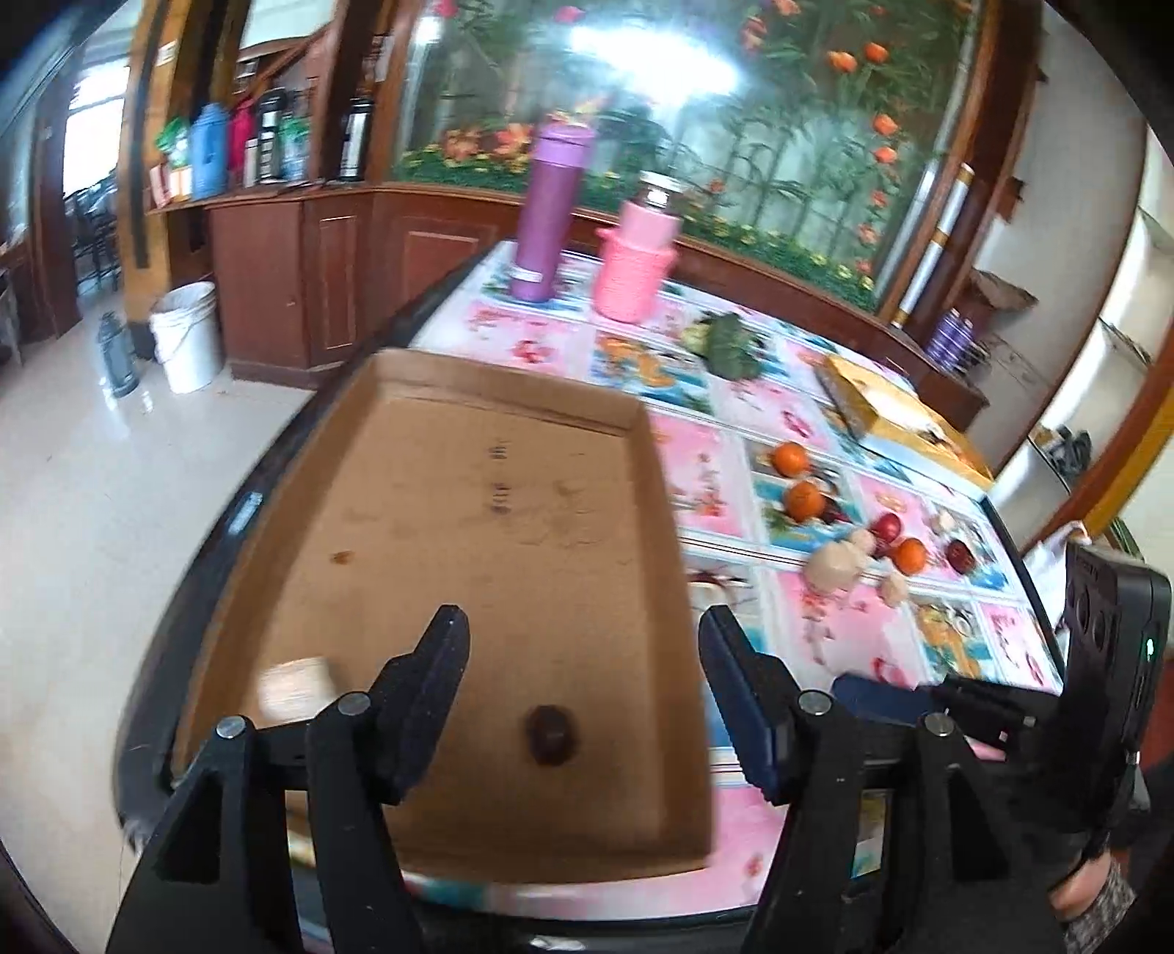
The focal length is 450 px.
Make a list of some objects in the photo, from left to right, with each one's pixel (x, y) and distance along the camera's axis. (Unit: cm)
- dark round fruit: [550, 731]; 16.3 cm
- purple thermos bottle: [560, 157]; 38.4 cm
- brown cardboard box: [572, 747]; 17.8 cm
- pink bottle: [637, 255]; 45.6 cm
- orange fruit: [790, 459]; 36.3 cm
- orange fruit: [804, 500]; 32.2 cm
- yellow box: [887, 420]; 43.3 cm
- red fruit: [887, 528]; 33.4 cm
- orange fruit: [909, 555]; 31.8 cm
- dark round fruit: [958, 555]; 34.9 cm

